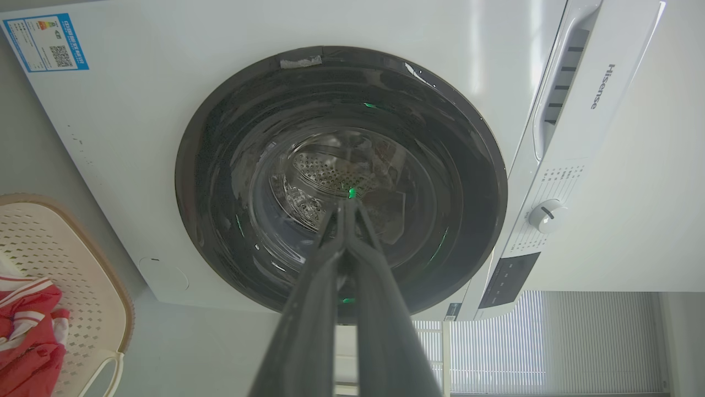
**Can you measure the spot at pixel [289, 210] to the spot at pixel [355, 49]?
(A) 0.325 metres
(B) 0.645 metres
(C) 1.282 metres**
A

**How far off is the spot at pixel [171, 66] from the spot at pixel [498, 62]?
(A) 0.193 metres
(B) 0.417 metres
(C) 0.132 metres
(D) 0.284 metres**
B

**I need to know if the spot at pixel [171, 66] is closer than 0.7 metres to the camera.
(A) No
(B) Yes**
B

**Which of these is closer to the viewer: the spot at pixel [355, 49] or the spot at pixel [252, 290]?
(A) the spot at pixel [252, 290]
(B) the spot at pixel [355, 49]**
B

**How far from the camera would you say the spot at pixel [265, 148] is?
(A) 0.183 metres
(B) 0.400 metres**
B

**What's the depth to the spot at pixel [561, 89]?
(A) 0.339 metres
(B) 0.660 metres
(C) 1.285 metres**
A

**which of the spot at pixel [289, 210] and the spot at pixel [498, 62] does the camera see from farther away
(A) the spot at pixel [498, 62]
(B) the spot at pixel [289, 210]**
B

